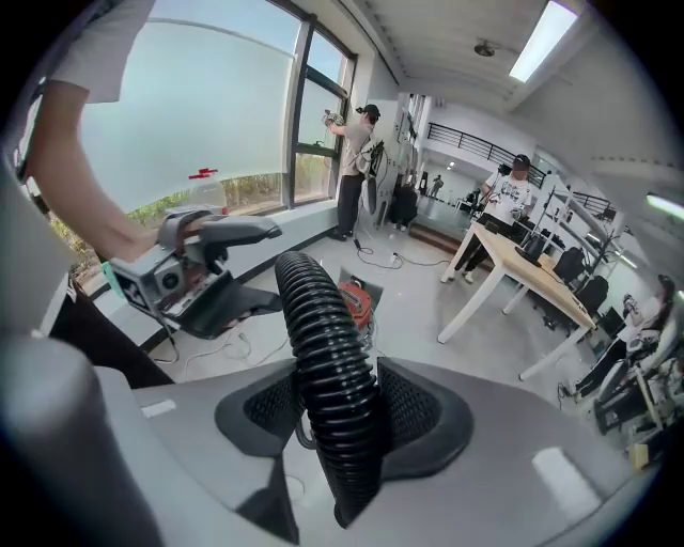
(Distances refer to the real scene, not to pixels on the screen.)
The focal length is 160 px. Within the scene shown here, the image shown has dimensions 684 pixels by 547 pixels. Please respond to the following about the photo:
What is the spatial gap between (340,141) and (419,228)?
188.7cm

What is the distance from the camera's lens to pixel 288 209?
1655 mm

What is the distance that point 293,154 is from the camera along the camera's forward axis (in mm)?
1343

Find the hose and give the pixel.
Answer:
(326,352)

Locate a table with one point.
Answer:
[534, 278]

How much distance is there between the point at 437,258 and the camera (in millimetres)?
2104

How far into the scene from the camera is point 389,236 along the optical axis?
2405mm

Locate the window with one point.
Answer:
[314, 175]

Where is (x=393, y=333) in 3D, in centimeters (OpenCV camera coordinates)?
(36.3, 38.6, 105.8)

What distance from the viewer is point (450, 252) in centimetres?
234.7

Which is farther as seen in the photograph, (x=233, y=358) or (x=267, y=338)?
(x=267, y=338)

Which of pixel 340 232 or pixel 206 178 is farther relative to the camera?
pixel 340 232

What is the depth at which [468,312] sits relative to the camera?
81.8 cm

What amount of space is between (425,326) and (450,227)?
257.6cm

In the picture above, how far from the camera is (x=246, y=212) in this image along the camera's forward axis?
4.356 feet

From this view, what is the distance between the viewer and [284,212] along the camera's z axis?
62.89 inches

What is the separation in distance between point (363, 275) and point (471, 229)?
1.119 meters

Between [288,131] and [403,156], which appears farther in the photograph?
[403,156]

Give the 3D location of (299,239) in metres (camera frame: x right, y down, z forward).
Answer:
(-0.437, -0.403, 1.653)

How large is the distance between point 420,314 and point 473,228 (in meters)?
0.912
